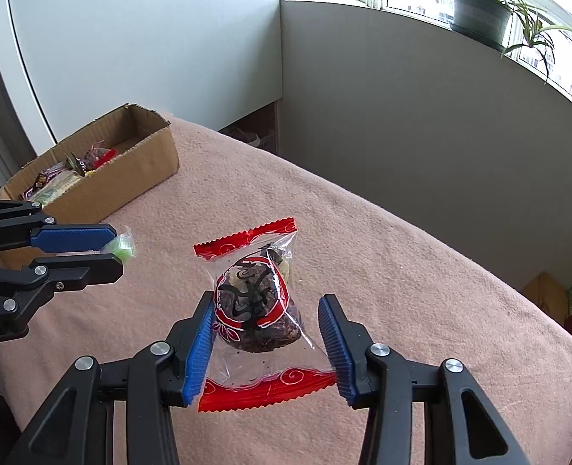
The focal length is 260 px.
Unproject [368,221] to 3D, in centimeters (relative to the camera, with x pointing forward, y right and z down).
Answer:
(24.6, 8.1, -1.1)

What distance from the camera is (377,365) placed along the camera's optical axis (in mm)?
73

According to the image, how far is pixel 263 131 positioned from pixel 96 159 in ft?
2.07

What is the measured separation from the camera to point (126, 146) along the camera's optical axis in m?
0.34

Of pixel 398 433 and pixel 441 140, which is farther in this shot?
pixel 441 140

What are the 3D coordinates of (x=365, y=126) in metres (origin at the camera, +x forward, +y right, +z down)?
(0.641, 0.216, -0.281)

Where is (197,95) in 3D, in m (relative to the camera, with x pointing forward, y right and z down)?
(0.503, -0.192, -0.305)

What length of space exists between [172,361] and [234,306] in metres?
0.03

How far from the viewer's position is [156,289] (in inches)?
7.77

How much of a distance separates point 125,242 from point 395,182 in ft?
2.31

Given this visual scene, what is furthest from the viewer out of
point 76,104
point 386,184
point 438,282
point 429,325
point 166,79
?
point 386,184

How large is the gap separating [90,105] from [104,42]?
0.379ft

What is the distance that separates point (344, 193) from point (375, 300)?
0.12 meters

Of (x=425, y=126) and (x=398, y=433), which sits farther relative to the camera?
(x=425, y=126)

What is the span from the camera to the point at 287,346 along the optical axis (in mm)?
93

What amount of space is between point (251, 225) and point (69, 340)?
0.670 ft

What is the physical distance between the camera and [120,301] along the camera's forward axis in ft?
0.61

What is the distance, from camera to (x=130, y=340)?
16.6 cm

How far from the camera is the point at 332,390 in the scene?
0.15 meters

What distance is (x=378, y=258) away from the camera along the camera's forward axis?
22.1cm

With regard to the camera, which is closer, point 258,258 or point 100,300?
point 258,258

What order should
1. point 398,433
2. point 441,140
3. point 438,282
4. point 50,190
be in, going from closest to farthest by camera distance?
point 398,433 → point 438,282 → point 50,190 → point 441,140

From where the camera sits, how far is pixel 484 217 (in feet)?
1.82
